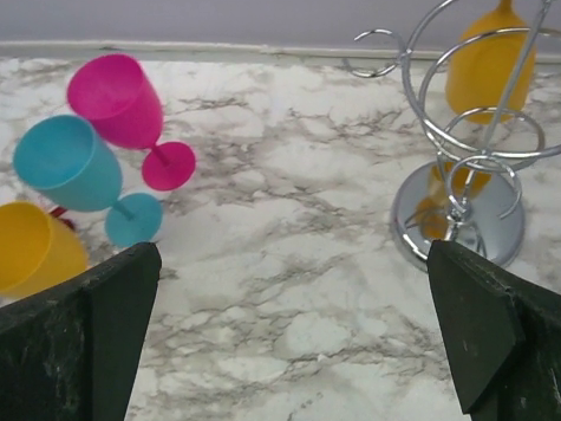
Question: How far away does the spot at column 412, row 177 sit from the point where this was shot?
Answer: Around 536 millimetres

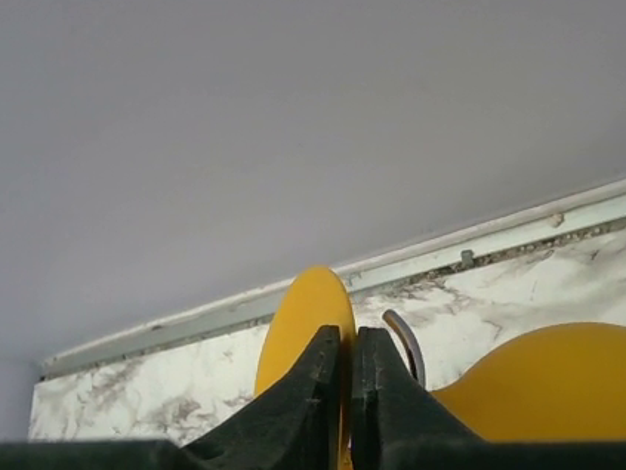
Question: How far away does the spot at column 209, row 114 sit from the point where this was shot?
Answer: Around 324 millimetres

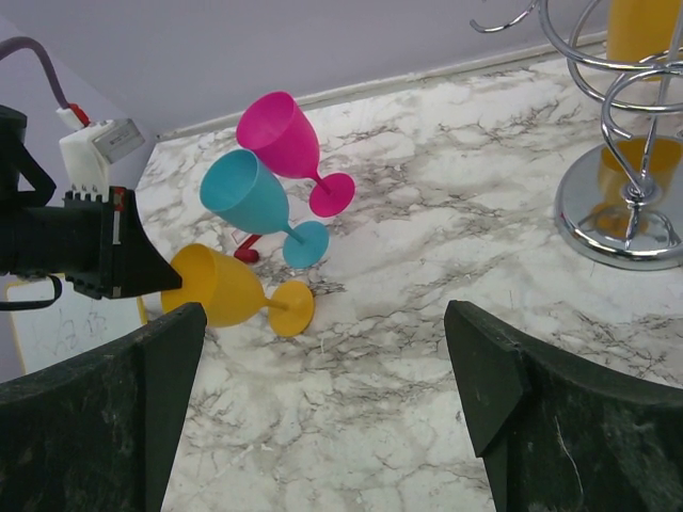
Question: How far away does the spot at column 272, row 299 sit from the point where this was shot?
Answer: Around 559 millimetres

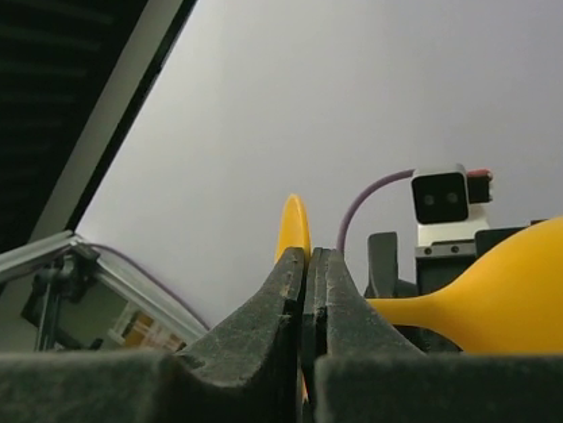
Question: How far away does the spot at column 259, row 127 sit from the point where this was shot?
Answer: Around 911 millimetres

